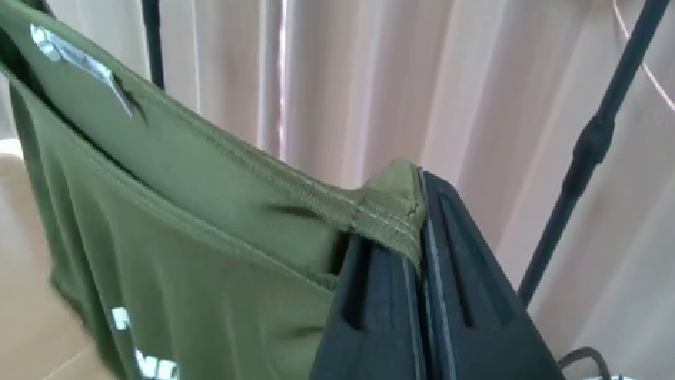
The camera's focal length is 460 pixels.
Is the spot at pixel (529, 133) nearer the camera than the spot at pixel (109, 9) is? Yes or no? yes
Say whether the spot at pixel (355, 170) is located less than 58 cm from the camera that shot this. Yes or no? no
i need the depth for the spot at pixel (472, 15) 71.4 cm
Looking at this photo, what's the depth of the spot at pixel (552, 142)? 73.3 cm
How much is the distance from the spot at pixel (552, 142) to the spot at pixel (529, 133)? 3.9 cm
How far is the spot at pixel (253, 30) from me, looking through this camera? 98.7 cm
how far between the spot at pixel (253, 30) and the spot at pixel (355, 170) 35.8 cm
